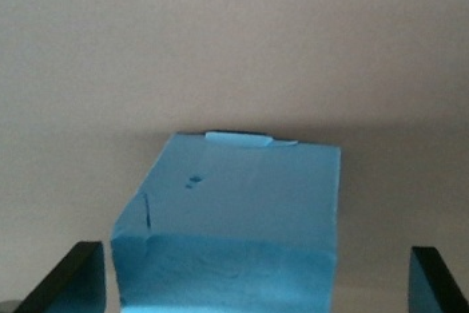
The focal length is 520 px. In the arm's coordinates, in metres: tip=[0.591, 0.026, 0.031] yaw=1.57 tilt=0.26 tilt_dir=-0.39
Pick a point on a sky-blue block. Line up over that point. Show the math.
Sky-blue block: at (225, 236)
Where the gripper would land: (257, 276)
Offset right in the picture ≈ -0.003 m
Offset up in the picture ≈ 0.035 m
Picture right, in the arm's axes = (cos(yaw), sin(yaw)) = (cos(1.57), sin(1.57)) = (0.001, 1.000)
Picture up, in the arm's axes = (-sin(yaw), cos(yaw)) = (-1.000, 0.001)
Move = offset right * picture right + offset up * picture up = -0.003 * (0.001, 1.000) + 0.035 * (-1.000, 0.001) = (-0.035, -0.003) m
Target = tip + move = (0.591, 0.026) + (-0.035, -0.003) = (0.556, 0.023) m
Distance to move = sqrt((-0.035)^2 + (-0.003)^2) = 0.035 m
Lined up already (within 0.02 m)? 0.035 >= 0.02, so no
